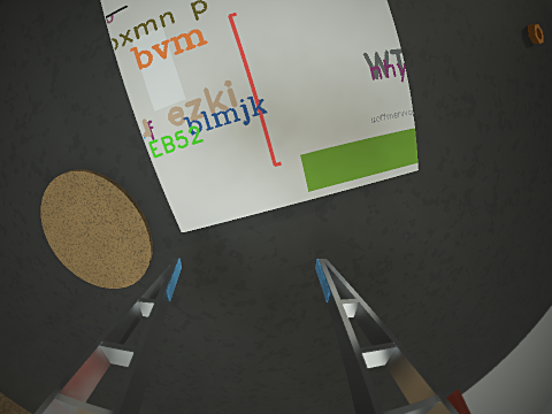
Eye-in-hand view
As the crow flies, the book at (263,99) to point (281,361) is 225 mm.
Checking the book at (263,99) against the coaster at (96,229), the one with less depth is the book.
Measured in 3D, the distance from the coaster at (96,229) to point (89,269) is 41 mm.
Seen from the camera, of point (18,163) and point (281,361) the further one is point (281,361).
Point (193,312) has a depth from the camera of 184 mm.
Looking through the camera, point (54,306) is about 178 mm away.
In this photo, of point (407,315) and point (89,269), the more distant one is point (407,315).
